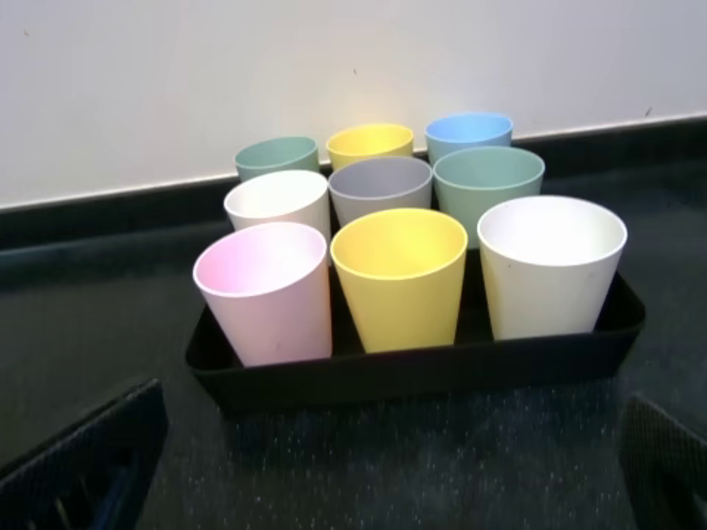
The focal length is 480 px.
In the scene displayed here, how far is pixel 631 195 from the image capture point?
0.441 meters

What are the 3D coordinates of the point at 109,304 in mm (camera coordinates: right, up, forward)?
(-208, -33, 411)

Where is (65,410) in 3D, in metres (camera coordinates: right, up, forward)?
(-0.189, -0.095, 0.316)

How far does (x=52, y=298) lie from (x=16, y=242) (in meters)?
0.130

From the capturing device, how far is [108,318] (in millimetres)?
393

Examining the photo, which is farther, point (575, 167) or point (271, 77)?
point (575, 167)

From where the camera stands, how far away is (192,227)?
50.3 cm

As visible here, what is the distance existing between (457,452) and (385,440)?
39 millimetres

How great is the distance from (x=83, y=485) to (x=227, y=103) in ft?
1.374

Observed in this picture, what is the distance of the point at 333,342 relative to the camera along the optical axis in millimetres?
310

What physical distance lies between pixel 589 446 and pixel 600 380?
0.049 m

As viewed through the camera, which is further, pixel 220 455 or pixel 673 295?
pixel 673 295

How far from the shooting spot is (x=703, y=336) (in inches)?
11.30

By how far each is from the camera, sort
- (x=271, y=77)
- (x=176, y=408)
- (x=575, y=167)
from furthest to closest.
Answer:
(x=575, y=167) > (x=271, y=77) > (x=176, y=408)

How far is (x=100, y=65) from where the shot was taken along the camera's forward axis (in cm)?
43.3

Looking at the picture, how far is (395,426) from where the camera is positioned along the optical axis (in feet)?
0.871

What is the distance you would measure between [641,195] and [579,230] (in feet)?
0.737

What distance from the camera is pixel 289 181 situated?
360mm

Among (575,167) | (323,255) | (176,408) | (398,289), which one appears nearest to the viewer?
(398,289)

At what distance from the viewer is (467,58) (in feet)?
1.417

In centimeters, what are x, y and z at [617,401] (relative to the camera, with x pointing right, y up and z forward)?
(14.5, -7.5, 25.7)

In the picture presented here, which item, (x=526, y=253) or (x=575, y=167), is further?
(x=575, y=167)

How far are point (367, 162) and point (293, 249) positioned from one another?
0.099 m
